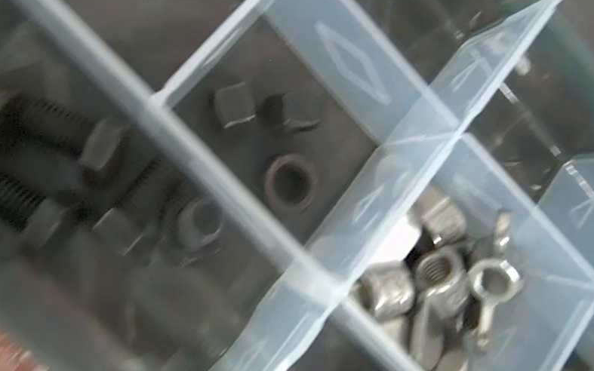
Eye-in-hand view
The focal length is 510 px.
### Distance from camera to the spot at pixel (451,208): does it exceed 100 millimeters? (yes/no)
yes

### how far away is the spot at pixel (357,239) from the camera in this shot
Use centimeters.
Its depth is about 16.4 centimeters.

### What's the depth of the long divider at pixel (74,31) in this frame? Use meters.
Close to 0.128 meters.

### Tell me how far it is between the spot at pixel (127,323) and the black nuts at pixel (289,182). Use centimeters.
Just about 7.7 centimeters.

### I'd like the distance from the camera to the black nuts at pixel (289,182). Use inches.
I'd estimate 7.9 inches.

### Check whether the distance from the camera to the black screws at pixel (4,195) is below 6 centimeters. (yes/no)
no

